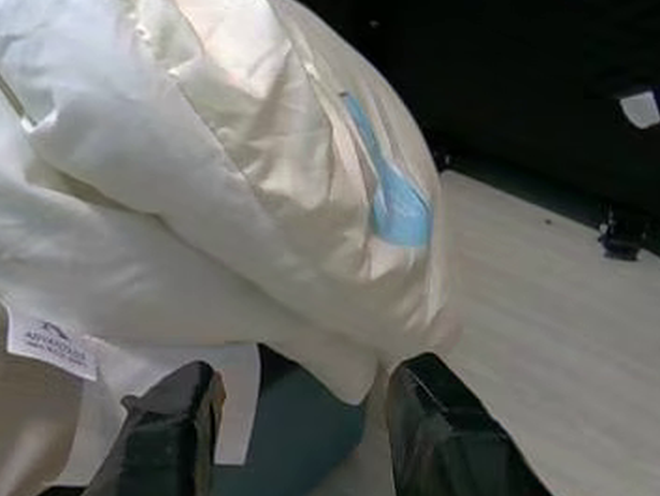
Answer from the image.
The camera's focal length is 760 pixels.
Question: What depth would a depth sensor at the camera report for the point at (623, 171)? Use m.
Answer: That's 0.945 meters.

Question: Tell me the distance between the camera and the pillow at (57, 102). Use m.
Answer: The pillow at (57, 102) sits about 0.258 meters away.

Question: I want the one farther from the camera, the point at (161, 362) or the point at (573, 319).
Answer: The point at (573, 319) sits farther back.

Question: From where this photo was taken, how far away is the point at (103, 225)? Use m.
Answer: I'd estimate 0.290 meters.

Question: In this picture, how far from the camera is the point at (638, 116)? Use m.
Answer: It's about 0.906 meters away.

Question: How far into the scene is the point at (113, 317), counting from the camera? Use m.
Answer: The point at (113, 317) sits about 0.313 meters away.

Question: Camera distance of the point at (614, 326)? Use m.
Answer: I'd estimate 0.896 meters.

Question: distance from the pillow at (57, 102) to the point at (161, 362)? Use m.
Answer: Around 0.131 meters.

